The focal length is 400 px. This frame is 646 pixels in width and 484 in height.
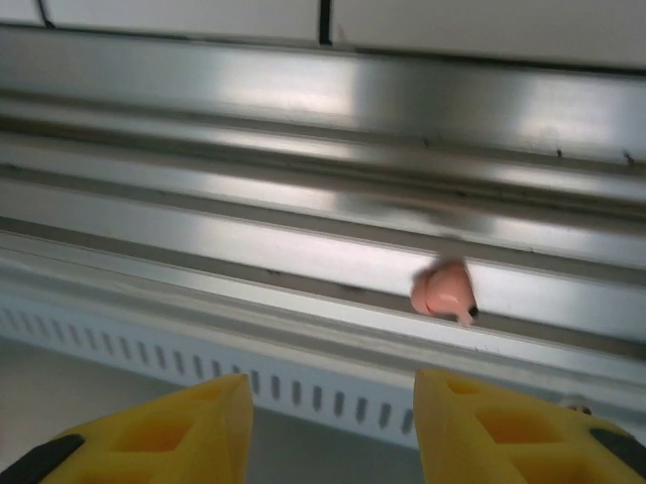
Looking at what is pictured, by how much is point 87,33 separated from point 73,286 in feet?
0.413

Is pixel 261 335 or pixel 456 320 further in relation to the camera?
pixel 261 335

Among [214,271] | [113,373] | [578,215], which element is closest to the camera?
[578,215]

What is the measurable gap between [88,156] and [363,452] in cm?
19.3

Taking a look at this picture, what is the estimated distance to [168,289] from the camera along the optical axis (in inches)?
7.36

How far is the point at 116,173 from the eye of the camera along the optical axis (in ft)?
0.525

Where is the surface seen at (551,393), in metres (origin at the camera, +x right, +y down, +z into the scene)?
(0.091, 0.059, 0.157)

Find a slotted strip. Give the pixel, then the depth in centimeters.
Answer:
[152, 348], 21.3 centimeters

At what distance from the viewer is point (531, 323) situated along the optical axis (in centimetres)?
14.9

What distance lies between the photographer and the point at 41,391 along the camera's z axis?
273 millimetres

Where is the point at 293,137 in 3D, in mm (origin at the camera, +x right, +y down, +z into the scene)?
(-10, -38, 141)

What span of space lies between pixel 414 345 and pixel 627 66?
0.115 meters

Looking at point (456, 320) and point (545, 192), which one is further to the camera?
point (456, 320)

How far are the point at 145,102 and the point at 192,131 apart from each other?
2.0 cm

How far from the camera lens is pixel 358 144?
0.136 meters

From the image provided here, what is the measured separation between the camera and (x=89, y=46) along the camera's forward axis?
0.452 ft

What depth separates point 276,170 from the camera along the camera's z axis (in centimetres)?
14.8

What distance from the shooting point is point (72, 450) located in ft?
0.197
